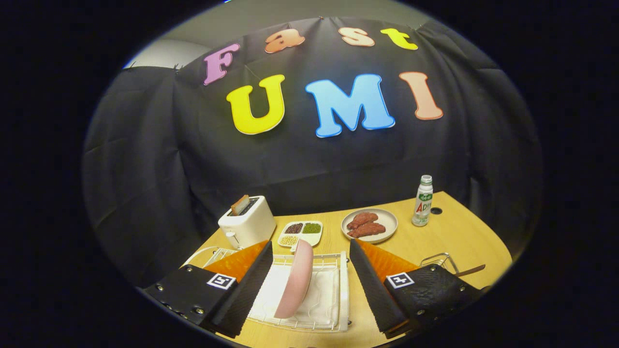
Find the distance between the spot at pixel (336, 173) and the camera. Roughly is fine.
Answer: 717 millimetres
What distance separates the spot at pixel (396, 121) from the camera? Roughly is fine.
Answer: 601 millimetres
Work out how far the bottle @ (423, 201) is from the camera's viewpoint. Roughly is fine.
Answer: 410 millimetres
